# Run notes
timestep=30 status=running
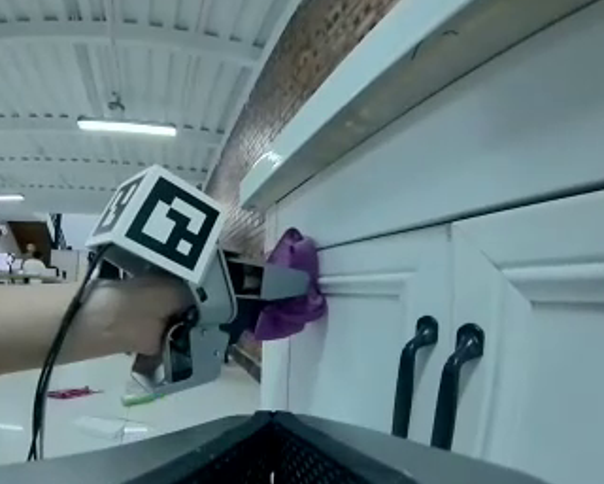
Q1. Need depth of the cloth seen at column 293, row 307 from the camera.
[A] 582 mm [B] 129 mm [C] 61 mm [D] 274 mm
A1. D

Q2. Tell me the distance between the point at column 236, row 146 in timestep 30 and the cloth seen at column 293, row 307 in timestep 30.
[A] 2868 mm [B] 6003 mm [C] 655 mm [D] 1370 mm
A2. A

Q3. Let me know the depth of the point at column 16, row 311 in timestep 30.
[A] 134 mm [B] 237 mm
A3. A

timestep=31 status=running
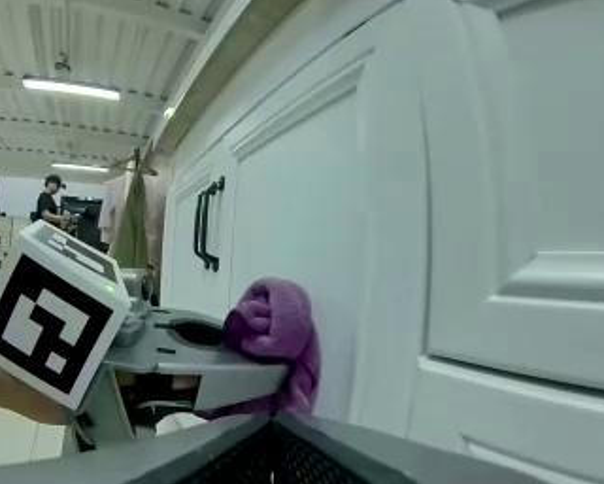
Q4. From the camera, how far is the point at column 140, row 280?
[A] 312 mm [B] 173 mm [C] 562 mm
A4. B

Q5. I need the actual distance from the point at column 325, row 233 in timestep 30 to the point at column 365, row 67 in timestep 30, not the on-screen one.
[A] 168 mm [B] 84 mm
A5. A

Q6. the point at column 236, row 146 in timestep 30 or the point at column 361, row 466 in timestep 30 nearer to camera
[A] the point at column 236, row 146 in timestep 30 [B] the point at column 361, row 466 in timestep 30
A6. B

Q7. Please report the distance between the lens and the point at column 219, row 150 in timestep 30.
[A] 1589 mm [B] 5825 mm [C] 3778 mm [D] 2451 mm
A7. C

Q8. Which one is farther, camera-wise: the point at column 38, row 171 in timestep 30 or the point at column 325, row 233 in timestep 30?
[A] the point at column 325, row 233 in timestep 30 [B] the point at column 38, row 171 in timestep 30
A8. B

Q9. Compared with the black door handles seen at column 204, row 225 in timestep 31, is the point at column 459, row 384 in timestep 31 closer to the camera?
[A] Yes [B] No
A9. A

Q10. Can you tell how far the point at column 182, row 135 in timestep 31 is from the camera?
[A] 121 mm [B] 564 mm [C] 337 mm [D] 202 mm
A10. B

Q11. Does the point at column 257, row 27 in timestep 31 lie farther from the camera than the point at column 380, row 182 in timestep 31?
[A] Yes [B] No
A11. A

